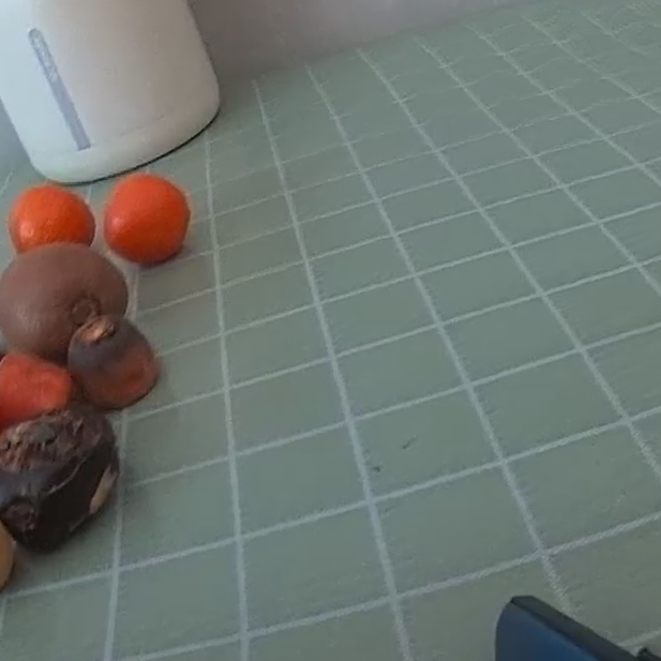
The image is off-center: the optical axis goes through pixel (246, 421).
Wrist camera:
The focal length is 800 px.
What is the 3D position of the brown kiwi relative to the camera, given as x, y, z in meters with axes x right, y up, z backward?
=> (-0.070, 0.047, -0.289)
